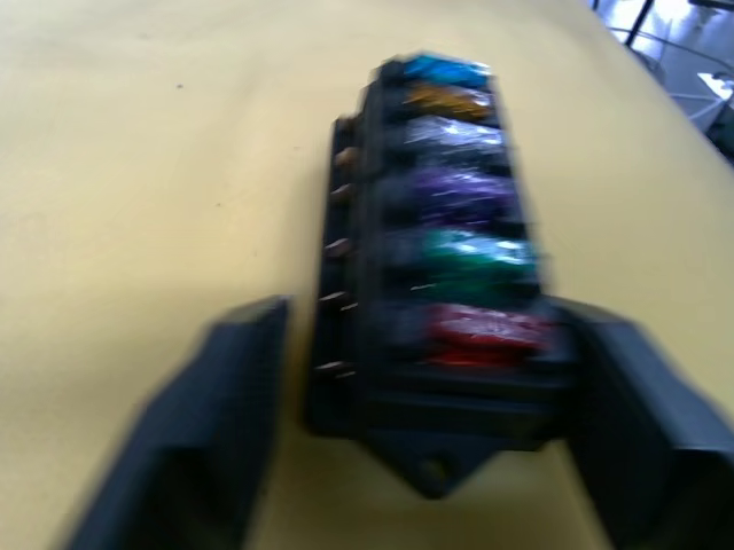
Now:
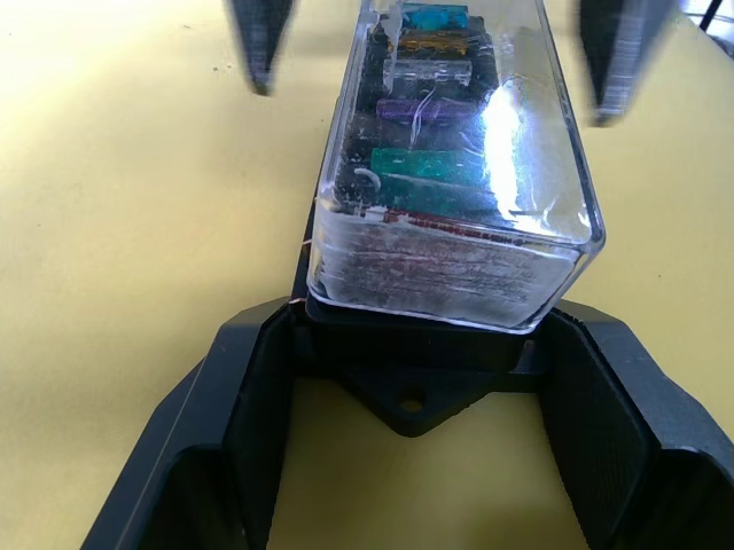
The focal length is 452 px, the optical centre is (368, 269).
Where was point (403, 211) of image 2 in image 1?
moved
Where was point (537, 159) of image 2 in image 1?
moved
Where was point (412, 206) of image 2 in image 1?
moved
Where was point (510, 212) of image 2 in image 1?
moved
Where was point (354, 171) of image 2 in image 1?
moved
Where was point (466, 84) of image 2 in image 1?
moved
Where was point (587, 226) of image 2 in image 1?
moved
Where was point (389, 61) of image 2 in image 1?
moved
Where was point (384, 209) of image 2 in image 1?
moved
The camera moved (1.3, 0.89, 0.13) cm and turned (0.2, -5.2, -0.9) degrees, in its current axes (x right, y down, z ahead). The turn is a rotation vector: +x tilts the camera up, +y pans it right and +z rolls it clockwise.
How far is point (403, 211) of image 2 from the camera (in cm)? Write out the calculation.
Match in image 1: it moved, so can't triangulate
Depth by eye ≈ 6.7 cm
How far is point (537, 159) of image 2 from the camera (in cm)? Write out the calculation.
Match in image 1: it moved, so can't triangulate
Depth by eye ≈ 7.9 cm
